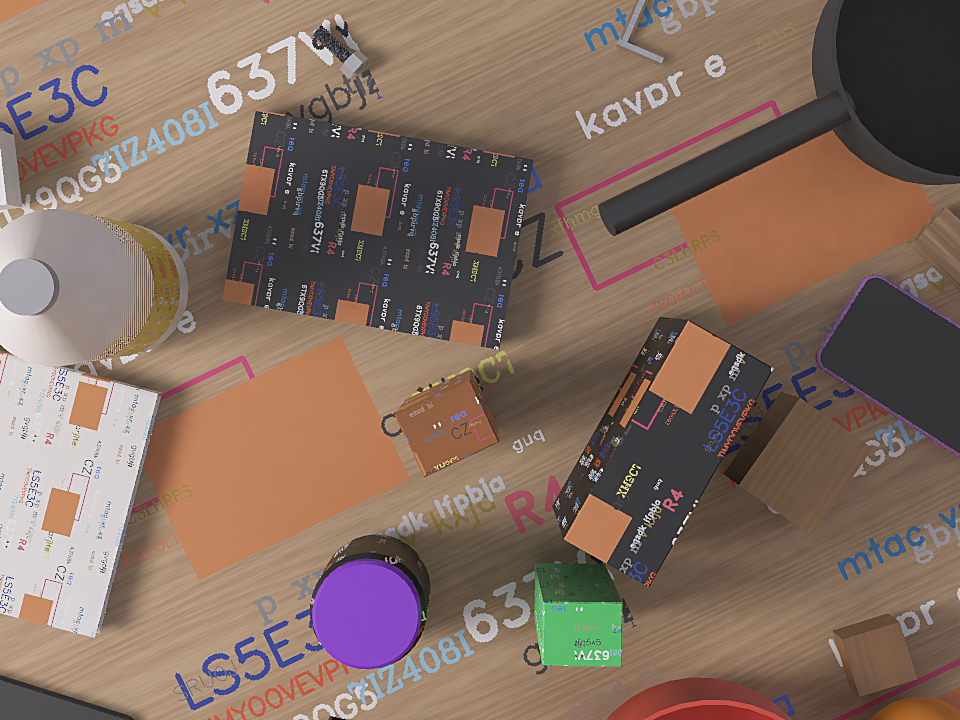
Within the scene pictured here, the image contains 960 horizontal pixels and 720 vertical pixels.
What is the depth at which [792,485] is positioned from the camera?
136.8cm

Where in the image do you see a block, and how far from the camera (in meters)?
(797, 461), 1.368 meters

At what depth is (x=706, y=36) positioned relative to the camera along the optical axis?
4.747 ft

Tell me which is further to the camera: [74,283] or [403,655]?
[403,655]

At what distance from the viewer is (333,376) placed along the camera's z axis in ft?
4.77

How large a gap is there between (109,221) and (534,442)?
0.34 meters

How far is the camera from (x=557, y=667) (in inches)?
57.43

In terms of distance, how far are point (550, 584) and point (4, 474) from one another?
372mm

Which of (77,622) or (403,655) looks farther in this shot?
(77,622)

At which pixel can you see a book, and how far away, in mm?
[377, 229], 1428 mm

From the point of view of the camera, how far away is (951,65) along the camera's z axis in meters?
1.44

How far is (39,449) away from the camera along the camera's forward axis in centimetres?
143.5

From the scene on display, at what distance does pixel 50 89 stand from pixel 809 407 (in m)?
0.54

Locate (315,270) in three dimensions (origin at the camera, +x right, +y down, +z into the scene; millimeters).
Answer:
(-108, -59, 1428)

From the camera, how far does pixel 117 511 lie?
143.6cm

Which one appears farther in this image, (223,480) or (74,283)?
(223,480)

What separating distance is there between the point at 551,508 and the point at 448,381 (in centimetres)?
11.8

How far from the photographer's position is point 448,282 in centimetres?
142.9

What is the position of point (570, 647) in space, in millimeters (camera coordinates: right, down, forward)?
(53, 168, 1272)
